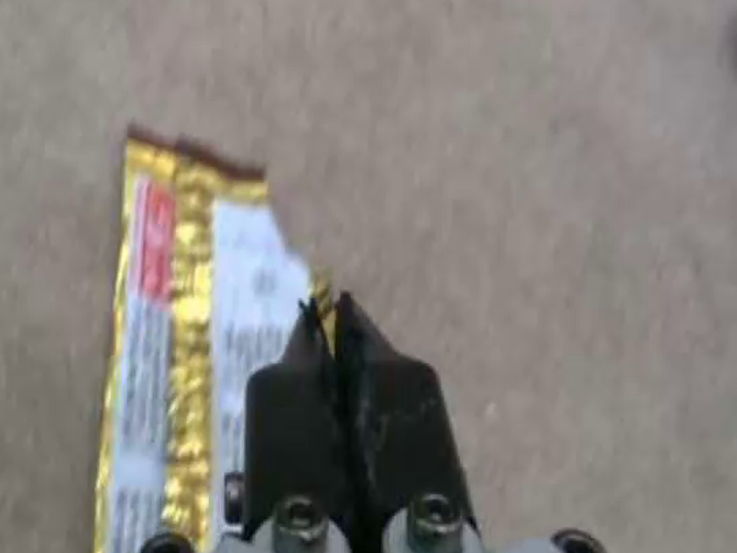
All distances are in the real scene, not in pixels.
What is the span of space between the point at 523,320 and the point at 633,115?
14.5cm

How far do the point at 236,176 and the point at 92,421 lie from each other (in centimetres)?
8.7

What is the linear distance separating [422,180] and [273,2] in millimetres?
83

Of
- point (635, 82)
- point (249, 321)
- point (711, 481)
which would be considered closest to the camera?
point (249, 321)

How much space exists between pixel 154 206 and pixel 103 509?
0.078m

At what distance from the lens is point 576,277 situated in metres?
0.303

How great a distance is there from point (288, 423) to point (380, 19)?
0.227 meters

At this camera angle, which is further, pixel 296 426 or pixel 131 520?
pixel 131 520

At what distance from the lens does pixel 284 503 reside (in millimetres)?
92

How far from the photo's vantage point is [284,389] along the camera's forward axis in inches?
4.51

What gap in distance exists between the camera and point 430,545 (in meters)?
0.092

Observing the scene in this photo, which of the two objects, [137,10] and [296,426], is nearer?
[296,426]

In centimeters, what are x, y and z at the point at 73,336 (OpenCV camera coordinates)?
(-8.7, 1.3, 18.5)

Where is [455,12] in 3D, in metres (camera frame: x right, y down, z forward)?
(0.039, -0.094, 0.339)

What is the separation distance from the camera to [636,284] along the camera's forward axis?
32.1 cm

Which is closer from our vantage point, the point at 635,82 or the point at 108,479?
the point at 108,479

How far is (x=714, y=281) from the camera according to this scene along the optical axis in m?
0.351

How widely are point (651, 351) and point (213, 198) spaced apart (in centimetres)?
19.7

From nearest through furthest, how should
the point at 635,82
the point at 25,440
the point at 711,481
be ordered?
the point at 25,440 → the point at 711,481 → the point at 635,82

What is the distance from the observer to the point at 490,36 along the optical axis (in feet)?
1.132

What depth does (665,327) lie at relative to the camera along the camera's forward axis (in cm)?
31.9

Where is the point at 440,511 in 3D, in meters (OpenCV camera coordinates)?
(0.010, 0.026, 0.097)

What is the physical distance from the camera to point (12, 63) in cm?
21.1
